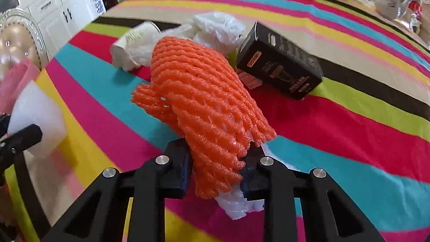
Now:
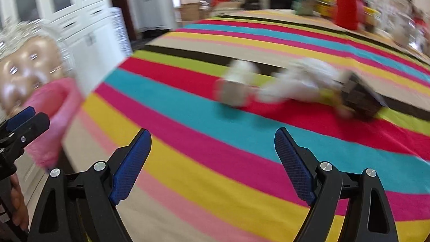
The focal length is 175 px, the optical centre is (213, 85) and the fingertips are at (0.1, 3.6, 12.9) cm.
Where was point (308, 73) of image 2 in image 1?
[198, 27]
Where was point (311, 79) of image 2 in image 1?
[204, 35]
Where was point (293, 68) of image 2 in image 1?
[185, 23]
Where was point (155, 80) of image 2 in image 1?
[86, 51]
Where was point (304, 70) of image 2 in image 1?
[195, 24]
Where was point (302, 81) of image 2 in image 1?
[192, 38]
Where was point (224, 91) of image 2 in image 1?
[114, 55]
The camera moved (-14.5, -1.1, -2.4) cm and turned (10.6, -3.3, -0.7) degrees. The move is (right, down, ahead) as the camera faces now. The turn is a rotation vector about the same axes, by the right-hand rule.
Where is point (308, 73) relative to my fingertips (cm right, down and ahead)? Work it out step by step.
In image 1: (198, 27)
Lens distortion: too large to triangulate
Depth ≈ 23.5 cm
Right of the camera ≈ 14.3 cm
Down from the camera ≈ -1.8 cm
From the fingertips = (right, down, depth) − fingertips = (14.3, -1.8, 23.5) − (0.1, 3.6, 12.9) = (14.2, -5.4, 10.6) cm
Would closing now pinch that exact spot? no
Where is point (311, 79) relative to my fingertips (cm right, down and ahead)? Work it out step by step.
In image 1: (204, 35)
Lens distortion: too large to triangulate
Depth ≈ 23.3 cm
Right of the camera ≈ 14.7 cm
Down from the camera ≈ -0.8 cm
From the fingertips = (right, down, depth) − fingertips = (14.7, -0.8, 23.3) − (0.1, 3.6, 12.9) = (14.6, -4.4, 10.4) cm
Would closing now pinch that exact spot? no
